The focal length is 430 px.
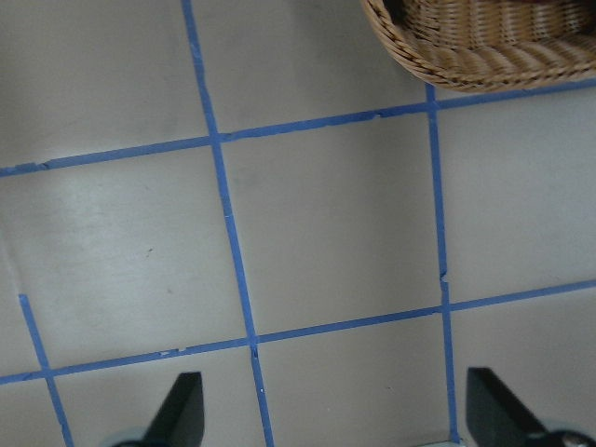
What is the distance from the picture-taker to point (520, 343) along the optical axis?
54.2 centimetres

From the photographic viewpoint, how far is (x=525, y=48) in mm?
437

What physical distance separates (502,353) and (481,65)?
1.146ft

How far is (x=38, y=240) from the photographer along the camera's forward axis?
18.56 inches

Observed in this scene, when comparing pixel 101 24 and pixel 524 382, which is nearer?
pixel 101 24

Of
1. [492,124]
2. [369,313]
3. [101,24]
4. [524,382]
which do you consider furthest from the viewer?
[524,382]

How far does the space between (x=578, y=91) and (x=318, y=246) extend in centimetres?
33.3

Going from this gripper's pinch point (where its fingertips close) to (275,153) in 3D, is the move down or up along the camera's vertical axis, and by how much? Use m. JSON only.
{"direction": "up", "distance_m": 0.133}

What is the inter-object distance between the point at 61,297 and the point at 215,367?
0.193m

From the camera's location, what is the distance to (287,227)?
48.7 cm

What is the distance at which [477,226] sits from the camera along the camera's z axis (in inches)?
19.76

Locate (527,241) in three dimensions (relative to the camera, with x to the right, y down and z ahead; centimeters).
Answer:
(26.9, 2.1, 51.1)

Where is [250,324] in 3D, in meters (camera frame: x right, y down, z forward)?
(-0.058, 0.119, 0.512)

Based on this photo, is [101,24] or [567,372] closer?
[101,24]

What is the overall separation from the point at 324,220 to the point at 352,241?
4.1 cm

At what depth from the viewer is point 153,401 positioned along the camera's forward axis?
0.527m

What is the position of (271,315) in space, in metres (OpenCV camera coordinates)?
(-0.034, 0.108, 0.511)

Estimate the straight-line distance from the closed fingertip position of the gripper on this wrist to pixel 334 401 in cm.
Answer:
41.9

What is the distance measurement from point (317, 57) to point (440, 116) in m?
0.147

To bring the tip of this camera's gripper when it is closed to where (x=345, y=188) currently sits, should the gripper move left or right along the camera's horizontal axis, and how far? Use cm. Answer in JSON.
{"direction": "right", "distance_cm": 3.9}

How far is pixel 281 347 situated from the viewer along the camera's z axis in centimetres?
52.1

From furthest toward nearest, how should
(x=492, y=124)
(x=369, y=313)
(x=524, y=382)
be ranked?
(x=524, y=382), (x=369, y=313), (x=492, y=124)

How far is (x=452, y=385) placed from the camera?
0.550m

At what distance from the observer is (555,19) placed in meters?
0.443

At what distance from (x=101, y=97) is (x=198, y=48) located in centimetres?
11.1

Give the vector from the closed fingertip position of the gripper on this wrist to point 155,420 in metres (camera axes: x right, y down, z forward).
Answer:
(-0.050, -0.005, -0.045)

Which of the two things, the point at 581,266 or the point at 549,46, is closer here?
the point at 549,46
